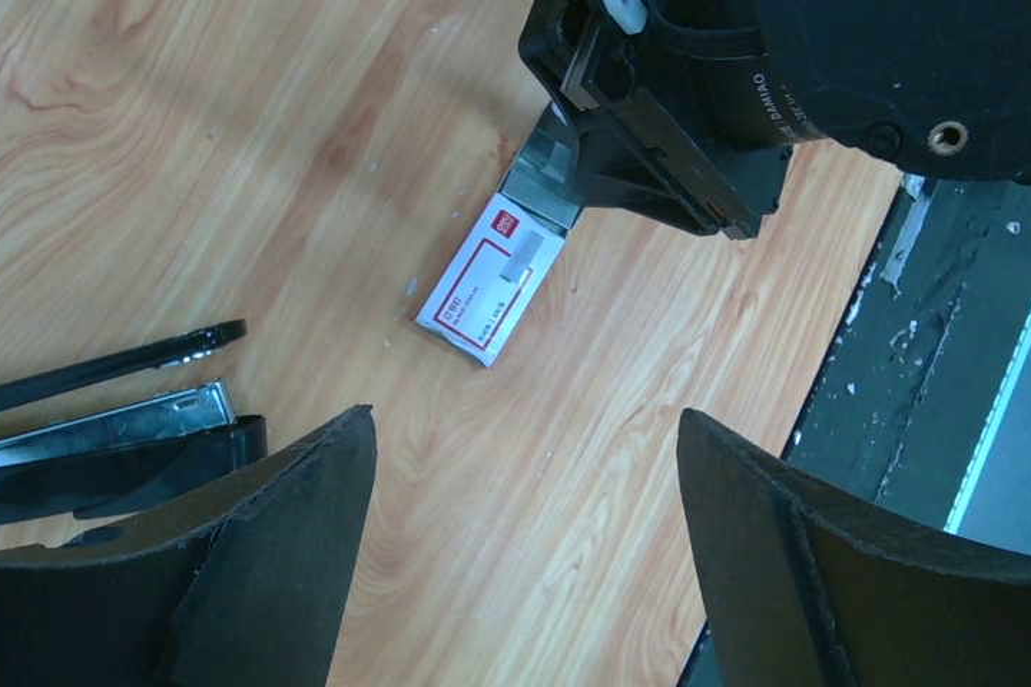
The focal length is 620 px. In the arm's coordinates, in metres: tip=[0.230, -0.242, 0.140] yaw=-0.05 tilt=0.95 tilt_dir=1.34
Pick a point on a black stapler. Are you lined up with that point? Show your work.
Black stapler: pixel (120, 458)
Where the gripper would land if lowered vertically: (451, 396)
Offset right in the image ≈ -0.121 m
Offset up in the image ≈ -0.021 m
Image right, in the arm's axes = (cos(yaw), sin(yaw)) = (cos(-0.05), sin(-0.05)) = (0.999, -0.050)
Image up, in the arm's axes = (-sin(yaw), cos(yaw)) = (0.050, 0.999)
Move = offset right · image right + offset up · image up = -0.121 · (0.999, -0.050) + (-0.021) · (0.050, 0.999) = (-0.122, -0.015) m
New position = tip + move = (0.230, -0.242) + (-0.122, -0.015) = (0.108, -0.257) m
Length of the move = √((-0.122)² + (-0.015)²) = 0.123 m
Lined up (within 0.02 m)? 0.123 ≥ 0.02, so no
